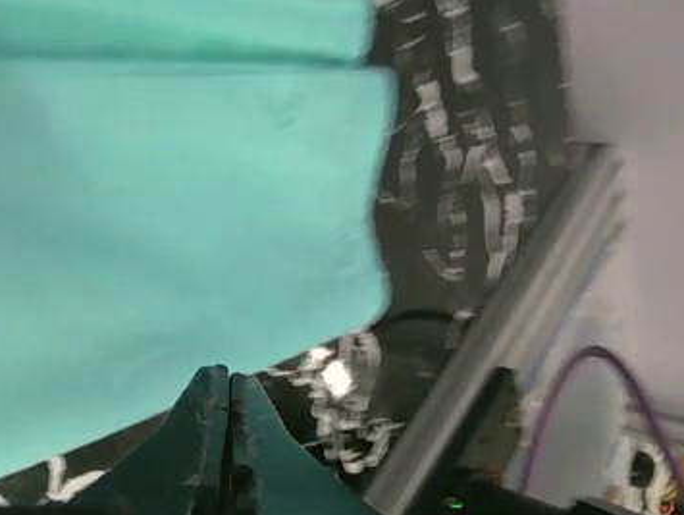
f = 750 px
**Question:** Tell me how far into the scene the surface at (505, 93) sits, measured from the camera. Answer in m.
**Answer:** about 0.415 meters

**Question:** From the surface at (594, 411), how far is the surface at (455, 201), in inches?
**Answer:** about 14.1 inches

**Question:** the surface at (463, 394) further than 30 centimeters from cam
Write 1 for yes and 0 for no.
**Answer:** 1

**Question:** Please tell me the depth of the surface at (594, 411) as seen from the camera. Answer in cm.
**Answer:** about 66.7 centimeters

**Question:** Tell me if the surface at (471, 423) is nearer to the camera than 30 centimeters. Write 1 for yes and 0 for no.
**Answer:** 0

